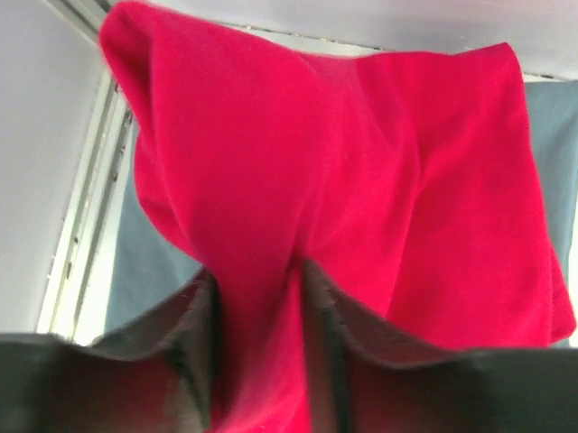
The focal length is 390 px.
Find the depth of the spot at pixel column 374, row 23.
Approximately 0.257 meters.
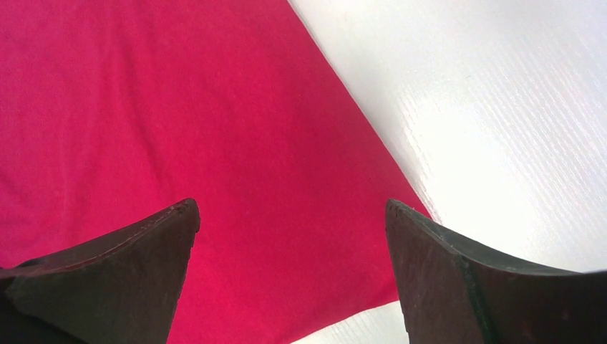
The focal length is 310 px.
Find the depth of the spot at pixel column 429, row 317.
Approximately 0.094 meters.
